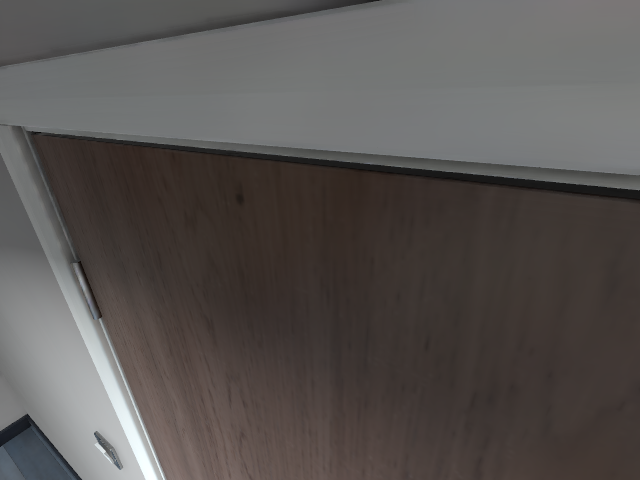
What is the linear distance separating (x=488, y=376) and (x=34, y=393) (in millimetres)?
1861

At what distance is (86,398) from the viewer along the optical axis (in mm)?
717

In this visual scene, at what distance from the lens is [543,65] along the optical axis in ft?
0.28

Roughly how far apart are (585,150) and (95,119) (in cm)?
28.3

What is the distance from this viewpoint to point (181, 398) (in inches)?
15.14

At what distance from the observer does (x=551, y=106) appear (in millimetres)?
88

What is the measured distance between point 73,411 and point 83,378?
406 mm

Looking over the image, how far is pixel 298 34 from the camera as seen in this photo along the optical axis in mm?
118

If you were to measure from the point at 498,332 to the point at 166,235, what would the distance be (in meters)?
0.25

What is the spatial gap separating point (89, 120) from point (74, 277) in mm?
267

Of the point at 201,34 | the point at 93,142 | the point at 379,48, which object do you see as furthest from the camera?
the point at 93,142

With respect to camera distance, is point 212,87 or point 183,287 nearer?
point 212,87

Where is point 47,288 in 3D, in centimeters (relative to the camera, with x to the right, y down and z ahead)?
(-47.1, 8.4, 52.6)

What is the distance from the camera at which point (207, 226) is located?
0.22 m

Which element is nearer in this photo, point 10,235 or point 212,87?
point 212,87

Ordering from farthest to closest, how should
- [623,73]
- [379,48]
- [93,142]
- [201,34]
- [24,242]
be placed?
[24,242], [93,142], [201,34], [379,48], [623,73]

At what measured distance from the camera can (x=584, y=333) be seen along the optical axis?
119 millimetres

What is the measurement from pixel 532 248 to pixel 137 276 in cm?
34.0

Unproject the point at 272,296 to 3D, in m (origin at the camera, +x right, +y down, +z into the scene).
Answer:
(-0.033, 0.039, 0.213)

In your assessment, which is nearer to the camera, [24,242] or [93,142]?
[93,142]

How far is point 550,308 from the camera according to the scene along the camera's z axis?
0.401 ft

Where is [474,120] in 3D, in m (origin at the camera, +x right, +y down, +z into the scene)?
(0.051, -0.039, 0.100)

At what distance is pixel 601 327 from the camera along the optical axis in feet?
0.38
